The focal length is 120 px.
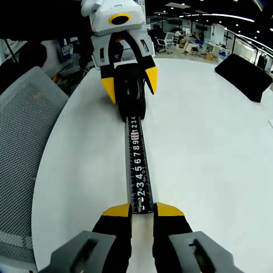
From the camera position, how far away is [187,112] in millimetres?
209

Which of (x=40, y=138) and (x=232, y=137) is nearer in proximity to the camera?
(x=232, y=137)

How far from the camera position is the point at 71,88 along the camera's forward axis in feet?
4.120

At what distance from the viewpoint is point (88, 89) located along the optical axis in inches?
12.87

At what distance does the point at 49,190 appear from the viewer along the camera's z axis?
132 millimetres

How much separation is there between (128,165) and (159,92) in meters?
0.194

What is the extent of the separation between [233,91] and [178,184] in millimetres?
346

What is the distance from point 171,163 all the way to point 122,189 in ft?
0.225

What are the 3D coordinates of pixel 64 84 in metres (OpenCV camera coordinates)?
(-1.030, -0.747, 1.389)

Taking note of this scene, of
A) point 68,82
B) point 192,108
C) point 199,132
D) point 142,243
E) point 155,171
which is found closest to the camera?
point 142,243

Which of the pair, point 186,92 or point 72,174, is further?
point 186,92

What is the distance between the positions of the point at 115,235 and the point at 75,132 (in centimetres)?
18.9

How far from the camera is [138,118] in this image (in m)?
0.197

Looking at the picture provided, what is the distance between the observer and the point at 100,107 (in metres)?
0.248

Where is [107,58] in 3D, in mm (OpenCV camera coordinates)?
(-51, -134, 170)

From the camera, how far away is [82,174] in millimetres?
146

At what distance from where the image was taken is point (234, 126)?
6.86 inches
